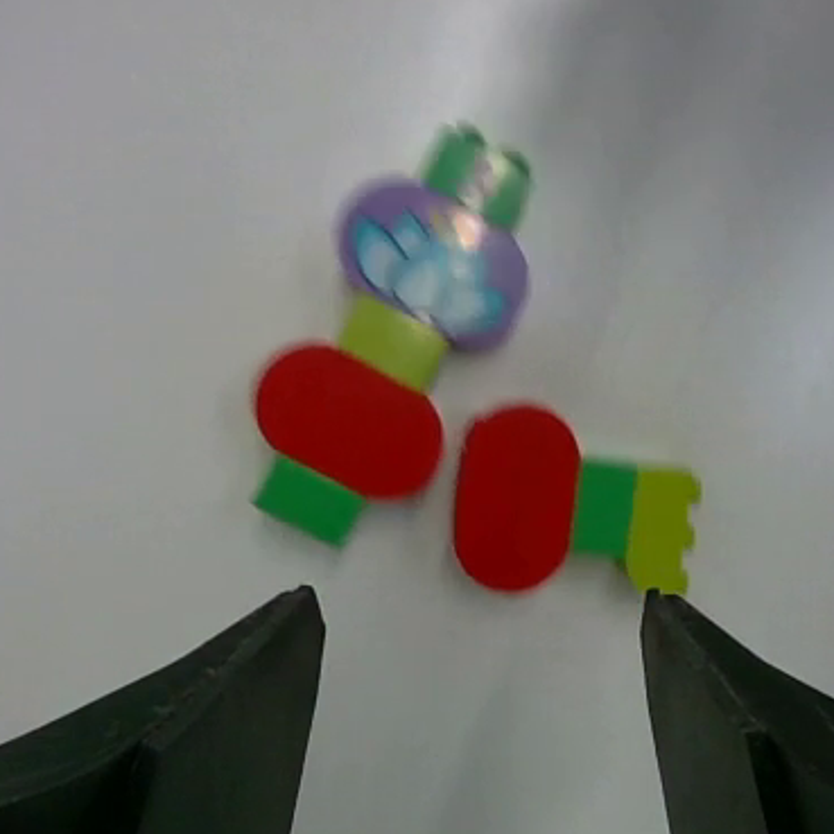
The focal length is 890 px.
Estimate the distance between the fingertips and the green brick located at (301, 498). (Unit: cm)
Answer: Roughly 15.0 cm
